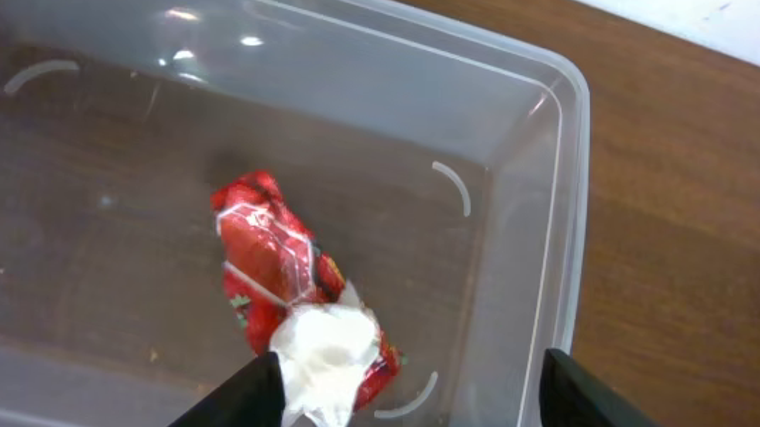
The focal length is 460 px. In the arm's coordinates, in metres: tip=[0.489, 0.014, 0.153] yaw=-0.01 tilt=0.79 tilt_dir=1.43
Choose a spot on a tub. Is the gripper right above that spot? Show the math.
Tub: pixel (529, 199)
Going straight down, the gripper lands at: (371, 371)
Offset right in the picture ≈ 0.065 m
Offset up in the picture ≈ 0.076 m
Picture right, in the arm's axes = (cos(yaw), sin(yaw)) = (cos(-0.01), sin(-0.01)) = (1.000, -0.010)
Picture up, in the arm's axes = (-sin(yaw), cos(yaw)) = (0.010, 1.000)
Move = offset right × picture right + offset up × picture up = 0.065 × (1.000, -0.010) + 0.076 × (0.010, 1.000) = (0.066, 0.075) m
Goal = tip + move = (0.489, 0.014) + (0.066, 0.075) = (0.555, 0.089) m
Length of the move = √(0.066² + 0.075²) = 0.100 m
Lined up (within 0.02 m)? 0.100 ≥ 0.02, so no
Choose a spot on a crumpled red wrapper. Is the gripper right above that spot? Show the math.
Crumpled red wrapper: pixel (267, 246)
Going straight down, the gripper lands at: (371, 371)
Offset right in the picture ≈ -0.052 m
Offset up in the picture ≈ 0.053 m
Picture right, in the arm's axes = (cos(yaw), sin(yaw)) = (cos(-0.01), sin(-0.01)) = (1.000, -0.010)
Picture up, in the arm's axes = (-sin(yaw), cos(yaw)) = (0.010, 1.000)
Move = offset right × picture right + offset up × picture up = -0.052 × (1.000, -0.010) + 0.053 × (0.010, 1.000) = (-0.051, 0.054) m
Goal = tip + move = (0.489, 0.014) + (-0.051, 0.054) = (0.438, 0.068) m
Length of the move = √((-0.051)² + 0.054²) = 0.074 m
Lined up (within 0.02 m)? 0.074 ≥ 0.02, so no
